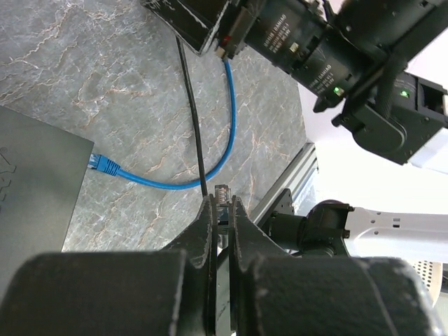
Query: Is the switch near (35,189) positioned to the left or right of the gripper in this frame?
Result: left
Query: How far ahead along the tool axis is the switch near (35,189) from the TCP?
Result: about 0.026 meters
